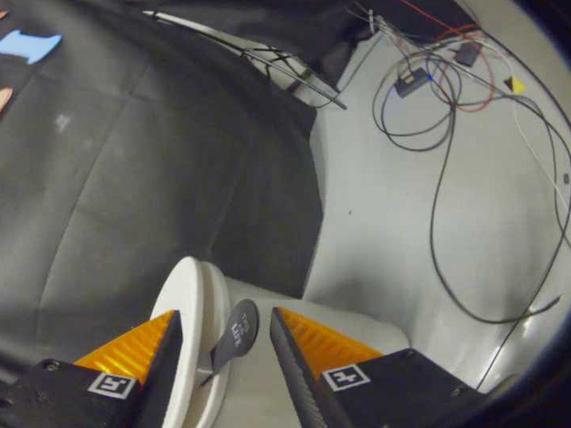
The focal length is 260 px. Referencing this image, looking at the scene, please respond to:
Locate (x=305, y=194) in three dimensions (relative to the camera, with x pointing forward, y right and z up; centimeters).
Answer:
(72.1, 5.8, 6.3)

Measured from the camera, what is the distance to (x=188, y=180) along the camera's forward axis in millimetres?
558

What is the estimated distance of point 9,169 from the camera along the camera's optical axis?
0.34 m

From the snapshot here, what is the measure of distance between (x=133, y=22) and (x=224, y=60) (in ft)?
1.15

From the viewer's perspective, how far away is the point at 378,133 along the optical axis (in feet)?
2.02

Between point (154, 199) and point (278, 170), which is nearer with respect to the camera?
point (154, 199)

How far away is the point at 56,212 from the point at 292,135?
684 millimetres

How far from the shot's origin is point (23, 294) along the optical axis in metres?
0.35

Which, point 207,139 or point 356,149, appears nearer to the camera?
point 207,139

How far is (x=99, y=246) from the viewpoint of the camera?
462 mm

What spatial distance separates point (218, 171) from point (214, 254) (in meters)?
0.23

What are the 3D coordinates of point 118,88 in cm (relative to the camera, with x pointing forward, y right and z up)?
(46.3, -39.8, 36.3)

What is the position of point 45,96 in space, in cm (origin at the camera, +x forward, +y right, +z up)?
(37.1, -60.2, 35.2)

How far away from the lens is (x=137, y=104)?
49.0 cm

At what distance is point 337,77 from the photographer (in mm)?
907

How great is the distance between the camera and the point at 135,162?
49.8 cm

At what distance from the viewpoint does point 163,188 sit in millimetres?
530

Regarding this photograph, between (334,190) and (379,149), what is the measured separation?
18.3cm

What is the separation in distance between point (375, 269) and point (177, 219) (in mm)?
438

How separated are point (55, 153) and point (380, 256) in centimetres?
75.6

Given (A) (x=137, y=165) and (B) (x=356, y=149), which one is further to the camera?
(B) (x=356, y=149)
